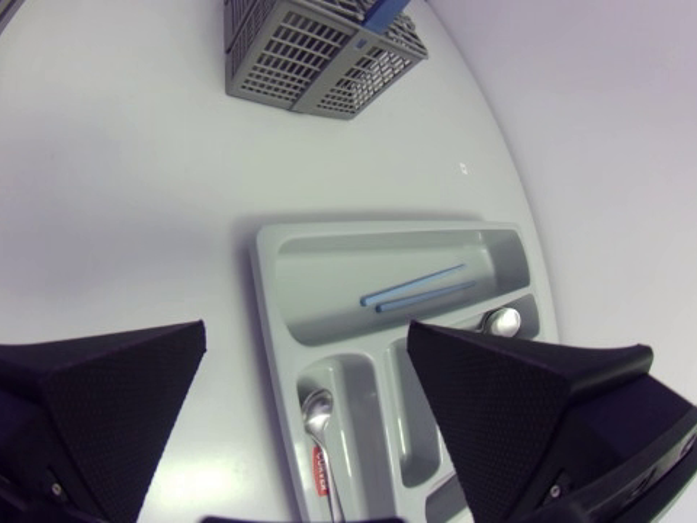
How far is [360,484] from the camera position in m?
0.22

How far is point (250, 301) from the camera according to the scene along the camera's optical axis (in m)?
0.22

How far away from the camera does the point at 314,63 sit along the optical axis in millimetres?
238

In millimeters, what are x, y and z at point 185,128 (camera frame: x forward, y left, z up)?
(221, 126, 104)

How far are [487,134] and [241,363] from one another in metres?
0.62

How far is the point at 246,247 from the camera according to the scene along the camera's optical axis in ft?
0.75

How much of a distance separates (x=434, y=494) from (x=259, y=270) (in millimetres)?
263

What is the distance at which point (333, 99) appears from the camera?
0.29 m

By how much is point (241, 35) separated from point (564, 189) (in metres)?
0.65

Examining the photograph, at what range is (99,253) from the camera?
0.16m

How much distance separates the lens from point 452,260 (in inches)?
14.85

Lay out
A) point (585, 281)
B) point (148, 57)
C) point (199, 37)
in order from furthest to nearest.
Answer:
point (585, 281) > point (199, 37) > point (148, 57)

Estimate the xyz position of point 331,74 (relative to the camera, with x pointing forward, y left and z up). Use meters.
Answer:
(0.247, 0.011, 0.157)

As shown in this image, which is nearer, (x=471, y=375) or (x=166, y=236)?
(x=471, y=375)

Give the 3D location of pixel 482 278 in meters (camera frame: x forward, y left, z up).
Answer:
(0.411, -0.178, -0.023)

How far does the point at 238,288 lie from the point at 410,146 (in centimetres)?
28.9

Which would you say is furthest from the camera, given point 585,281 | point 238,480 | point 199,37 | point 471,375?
point 585,281

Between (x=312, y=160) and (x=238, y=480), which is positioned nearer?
(x=238, y=480)

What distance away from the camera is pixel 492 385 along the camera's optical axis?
0.205 feet

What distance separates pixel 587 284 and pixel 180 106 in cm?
72.3

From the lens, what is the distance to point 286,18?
0.19 metres

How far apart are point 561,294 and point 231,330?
2.140 feet

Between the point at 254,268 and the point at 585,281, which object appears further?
the point at 585,281
